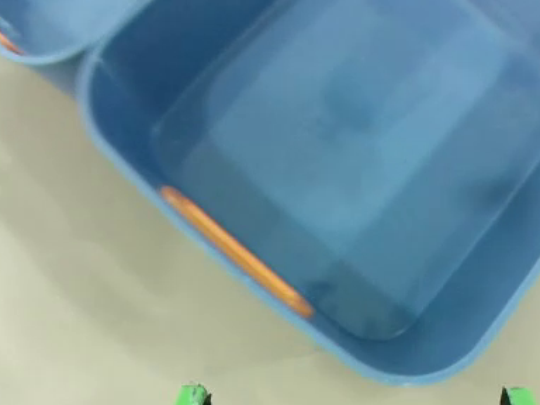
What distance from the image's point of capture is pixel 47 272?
11.20 inches

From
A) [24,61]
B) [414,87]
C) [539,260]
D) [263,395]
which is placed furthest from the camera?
[414,87]

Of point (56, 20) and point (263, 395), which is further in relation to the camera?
point (56, 20)

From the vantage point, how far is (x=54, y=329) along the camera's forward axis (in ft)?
0.91

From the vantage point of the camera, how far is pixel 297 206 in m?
0.28

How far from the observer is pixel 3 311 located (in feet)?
0.93

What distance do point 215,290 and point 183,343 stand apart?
0.116 ft

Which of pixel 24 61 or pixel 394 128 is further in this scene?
pixel 394 128

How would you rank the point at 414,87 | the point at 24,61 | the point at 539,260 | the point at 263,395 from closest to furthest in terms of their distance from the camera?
the point at 539,260, the point at 24,61, the point at 263,395, the point at 414,87

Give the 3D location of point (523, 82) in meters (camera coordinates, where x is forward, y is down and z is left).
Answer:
(0.288, -0.080, -0.156)

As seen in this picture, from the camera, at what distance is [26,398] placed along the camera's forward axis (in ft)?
0.89

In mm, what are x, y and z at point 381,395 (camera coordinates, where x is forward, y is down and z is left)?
(264, 107, -61)

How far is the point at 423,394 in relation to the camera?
263 mm

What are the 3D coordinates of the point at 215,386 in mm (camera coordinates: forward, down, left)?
(269, 100, 32)

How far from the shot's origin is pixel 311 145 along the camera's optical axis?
0.935 ft

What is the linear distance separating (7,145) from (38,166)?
0.03 m

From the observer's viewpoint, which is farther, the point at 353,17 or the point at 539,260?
the point at 353,17

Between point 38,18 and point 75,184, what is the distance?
0.12 metres

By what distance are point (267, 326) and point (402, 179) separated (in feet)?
0.36

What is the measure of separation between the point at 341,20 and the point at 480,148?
0.11m

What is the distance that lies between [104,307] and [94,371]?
1.51 inches

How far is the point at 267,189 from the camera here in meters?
0.28

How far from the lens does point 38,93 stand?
0.998 feet
